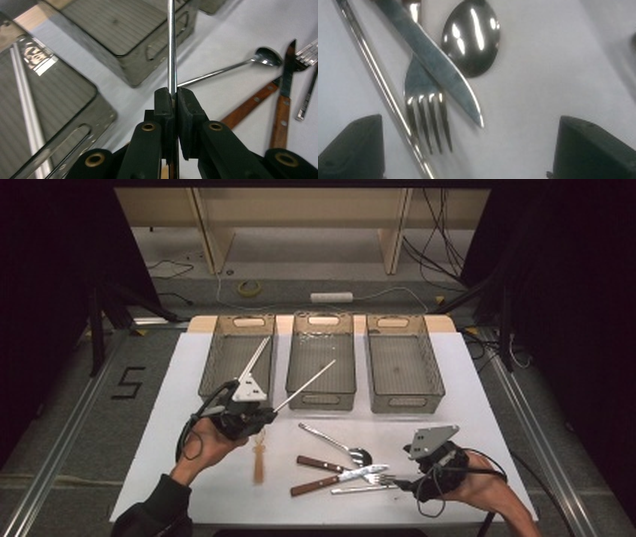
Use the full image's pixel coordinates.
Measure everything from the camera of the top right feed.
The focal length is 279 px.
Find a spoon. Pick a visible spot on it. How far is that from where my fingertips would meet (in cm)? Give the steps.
Where the fingertips would meet: at (466, 130), depth ≈ 11.2 cm
Spoon: at (470, 28), depth ≈ 17.6 cm
Ahead = object depth - fingertip depth = 17.6 - 11.2 = 6.4 cm
Right of the fingertips ≈ 0.8 cm
Down from the fingertips ≈ -6.0 cm
Total distance = sqrt(ahead^2 + right^2 + down^2) = sqrt(6.4^2 + 0.8^2 + (-6.0)^2) = 8.8 cm
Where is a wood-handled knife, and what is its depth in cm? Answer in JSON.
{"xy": [429, 42], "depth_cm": 17.6}
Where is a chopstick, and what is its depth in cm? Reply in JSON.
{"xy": [391, 107], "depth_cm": 16.9}
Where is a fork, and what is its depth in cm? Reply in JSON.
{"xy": [433, 117], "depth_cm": 16.7}
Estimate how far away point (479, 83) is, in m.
0.180
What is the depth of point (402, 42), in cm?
18.1
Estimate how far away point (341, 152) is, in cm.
7.6
